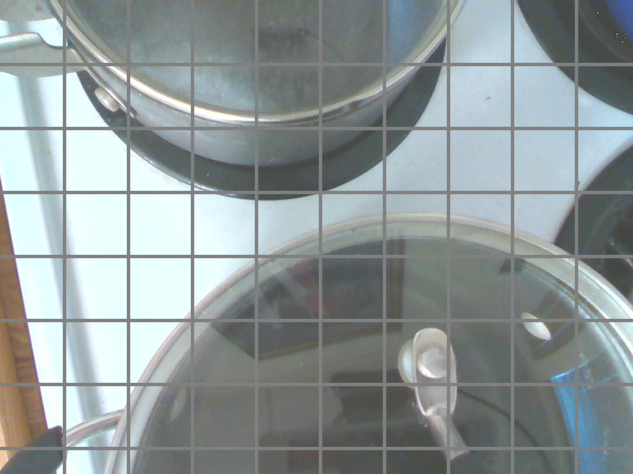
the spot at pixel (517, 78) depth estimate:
32.4 centimetres
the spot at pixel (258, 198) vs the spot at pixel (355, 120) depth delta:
5.5 centimetres
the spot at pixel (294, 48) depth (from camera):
21.6 centimetres
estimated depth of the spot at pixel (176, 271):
29.7 centimetres
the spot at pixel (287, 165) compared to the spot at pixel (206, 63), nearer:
The spot at pixel (206, 63)
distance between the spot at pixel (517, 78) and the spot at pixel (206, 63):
18.6 centimetres
